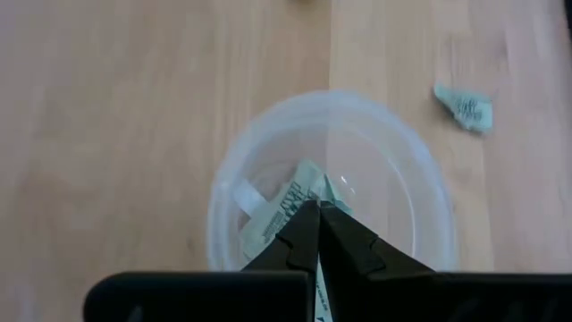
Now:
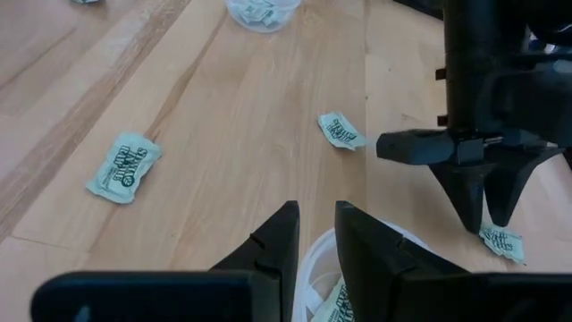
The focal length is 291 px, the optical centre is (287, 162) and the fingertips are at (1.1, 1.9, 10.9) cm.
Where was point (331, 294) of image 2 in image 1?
[278, 194]
